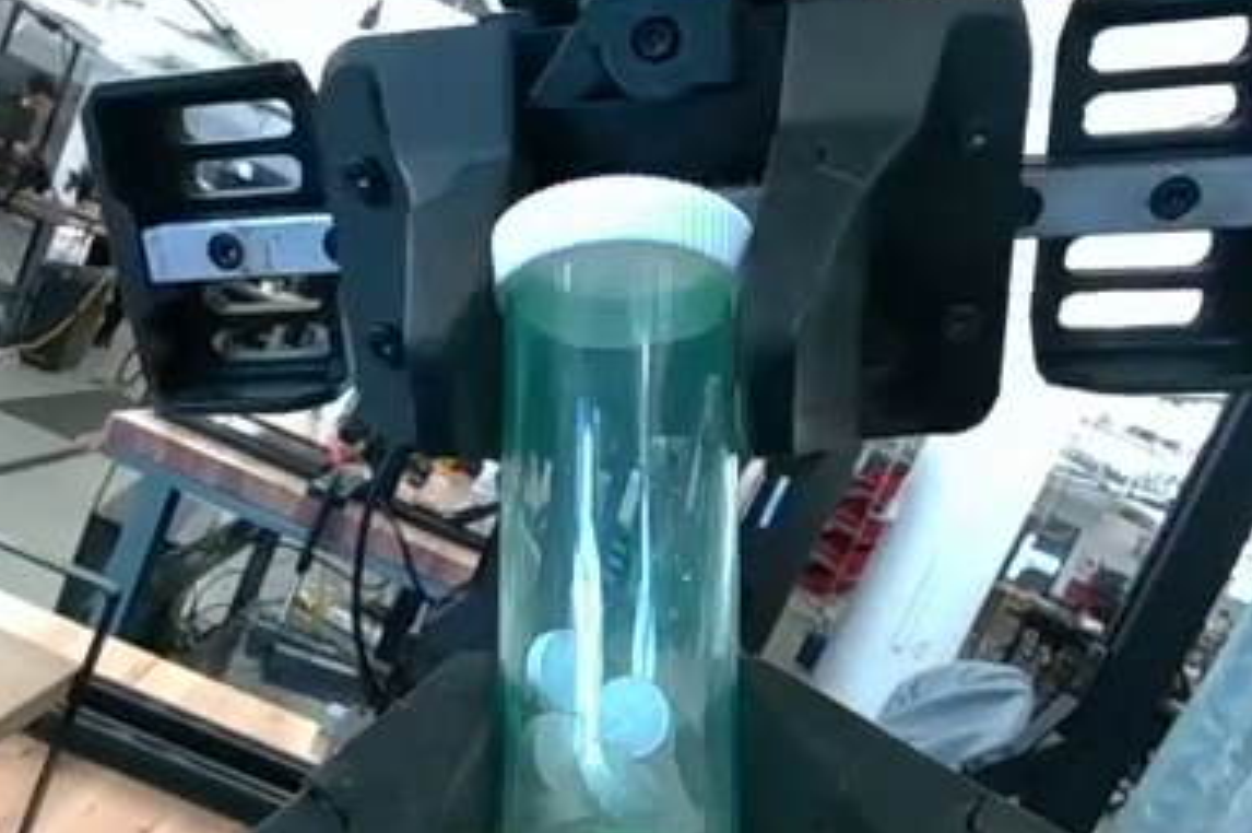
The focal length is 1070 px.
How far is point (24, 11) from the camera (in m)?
5.11
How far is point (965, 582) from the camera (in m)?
4.52
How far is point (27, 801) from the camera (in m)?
0.55
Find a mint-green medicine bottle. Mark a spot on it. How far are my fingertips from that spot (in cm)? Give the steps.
Where the fingertips would meet: pixel (626, 709), depth ≈ 11.0 cm
Mint-green medicine bottle: pixel (621, 549), depth ≈ 10.5 cm
Ahead = object depth − fingertip depth = 10.5 − 11.0 = -0.5 cm
Right of the fingertips ≈ -0.1 cm
Down from the fingertips ≈ -1.7 cm
Distance = √(ahead² + right² + down²) = √((-0.5)² + (-0.1)² + (-1.7)²) = 1.8 cm
